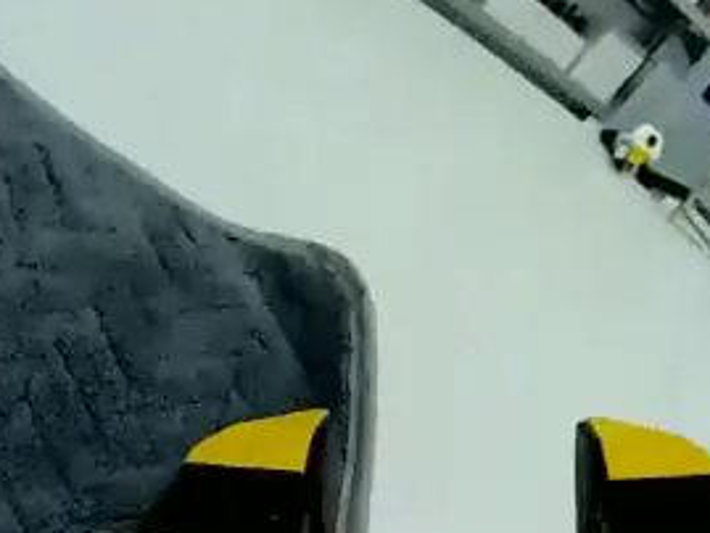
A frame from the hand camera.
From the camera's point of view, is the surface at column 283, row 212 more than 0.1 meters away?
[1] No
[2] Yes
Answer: 2
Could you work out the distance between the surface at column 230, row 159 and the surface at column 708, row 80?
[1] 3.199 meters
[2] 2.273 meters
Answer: 2
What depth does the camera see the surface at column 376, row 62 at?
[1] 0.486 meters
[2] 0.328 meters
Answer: 1
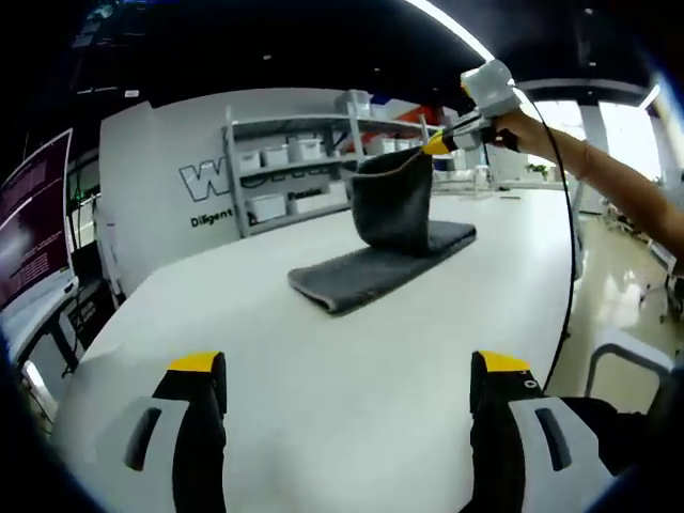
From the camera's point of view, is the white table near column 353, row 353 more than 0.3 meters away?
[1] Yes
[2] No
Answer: 2
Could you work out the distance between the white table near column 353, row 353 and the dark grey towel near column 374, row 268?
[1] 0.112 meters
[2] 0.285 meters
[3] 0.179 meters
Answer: 3
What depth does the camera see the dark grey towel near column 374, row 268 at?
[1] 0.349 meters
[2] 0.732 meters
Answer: 1
